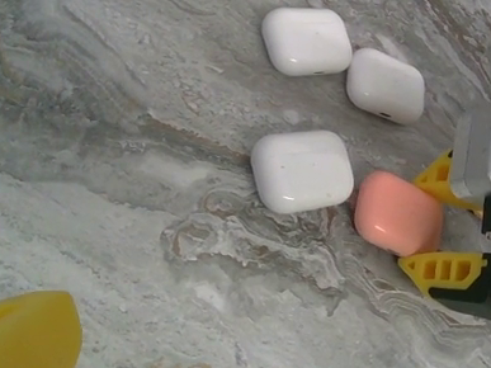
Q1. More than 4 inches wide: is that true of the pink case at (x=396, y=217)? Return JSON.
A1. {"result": false}

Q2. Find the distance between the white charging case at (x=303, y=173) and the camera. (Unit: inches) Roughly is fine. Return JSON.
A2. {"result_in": 11}

